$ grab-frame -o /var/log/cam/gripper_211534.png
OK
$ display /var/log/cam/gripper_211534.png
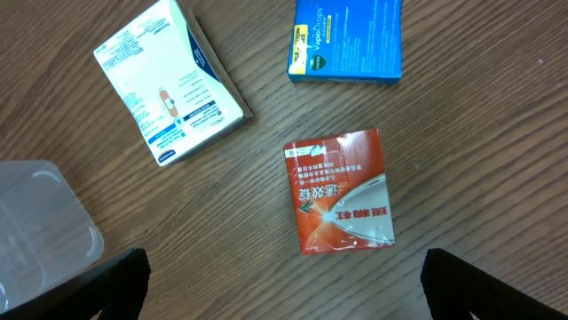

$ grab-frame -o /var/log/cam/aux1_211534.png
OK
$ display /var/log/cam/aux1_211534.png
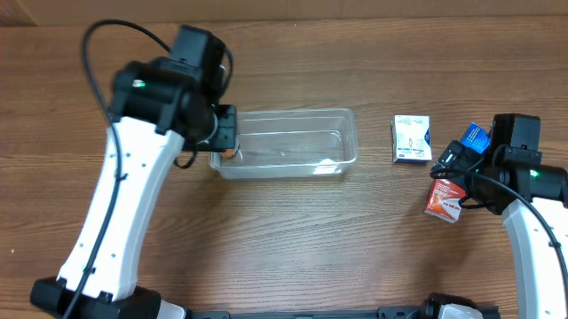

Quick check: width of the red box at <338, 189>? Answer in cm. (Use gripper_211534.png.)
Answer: 6.9
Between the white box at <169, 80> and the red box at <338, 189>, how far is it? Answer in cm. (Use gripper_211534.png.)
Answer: 15.3
